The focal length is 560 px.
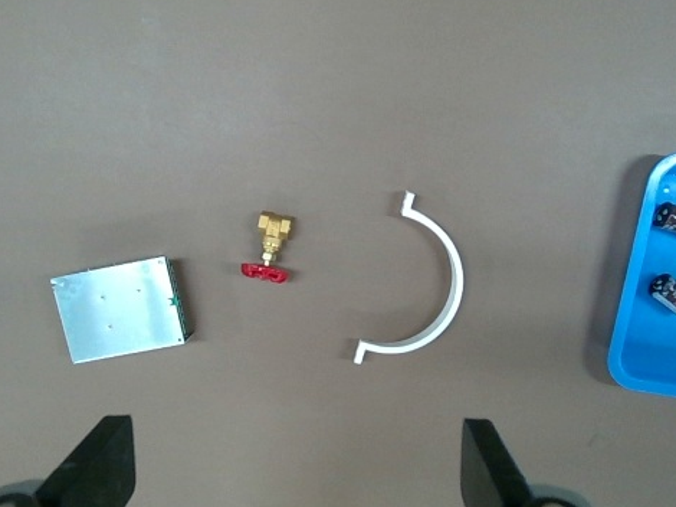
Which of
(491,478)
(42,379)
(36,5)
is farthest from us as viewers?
(42,379)

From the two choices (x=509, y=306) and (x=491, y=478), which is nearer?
(x=491, y=478)

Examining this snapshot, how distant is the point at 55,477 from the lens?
0.388 feet

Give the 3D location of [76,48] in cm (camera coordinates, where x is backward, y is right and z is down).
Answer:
(-59.7, -28.6, -22.4)

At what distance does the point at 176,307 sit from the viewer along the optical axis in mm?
603

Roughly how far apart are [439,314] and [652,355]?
0.817 feet

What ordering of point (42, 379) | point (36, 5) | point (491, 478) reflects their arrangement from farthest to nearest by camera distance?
point (42, 379), point (36, 5), point (491, 478)

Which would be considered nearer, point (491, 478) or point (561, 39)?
point (491, 478)

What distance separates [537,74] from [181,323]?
471 mm

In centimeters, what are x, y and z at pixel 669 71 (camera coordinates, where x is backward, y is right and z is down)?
(-59.9, 36.0, -19.8)

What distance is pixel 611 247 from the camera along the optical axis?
627 millimetres

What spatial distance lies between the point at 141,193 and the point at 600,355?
1.819 ft

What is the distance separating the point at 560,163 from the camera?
61.4 cm

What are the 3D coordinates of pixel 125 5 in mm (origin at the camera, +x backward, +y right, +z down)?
(-590, -230, -269)

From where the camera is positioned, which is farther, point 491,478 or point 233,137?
point 233,137

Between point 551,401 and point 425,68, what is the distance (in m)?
0.406

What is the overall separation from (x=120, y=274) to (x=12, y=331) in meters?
0.167

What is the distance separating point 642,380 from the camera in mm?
618

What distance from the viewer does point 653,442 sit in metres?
0.660

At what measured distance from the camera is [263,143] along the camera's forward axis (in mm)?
612

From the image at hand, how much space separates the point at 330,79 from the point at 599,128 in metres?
0.300

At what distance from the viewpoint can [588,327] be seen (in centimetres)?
64.1

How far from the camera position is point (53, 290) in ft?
1.974
